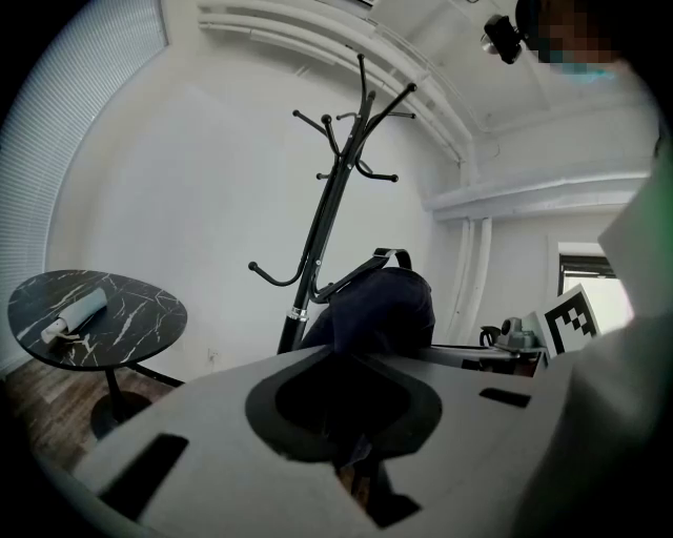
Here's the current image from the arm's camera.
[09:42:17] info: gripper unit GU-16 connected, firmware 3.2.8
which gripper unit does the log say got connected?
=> the log says gripper unit GU-16 got connected.
depth of the stand located at (334, 200)
Measure in centimetres.
=> Estimated at 34.6 cm.
Determine whether the spot at (338, 143) is positioned at a distance of less than 47 cm from the camera.
=> no
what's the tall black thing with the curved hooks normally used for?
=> it's normally used for hanging up coats, hats and bags.
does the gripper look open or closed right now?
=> hard to tell from here
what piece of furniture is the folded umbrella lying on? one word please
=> table
please estimate depth for the spot at (413, 246)
Measure in centimetres.
=> About 138.0 cm from the camera.
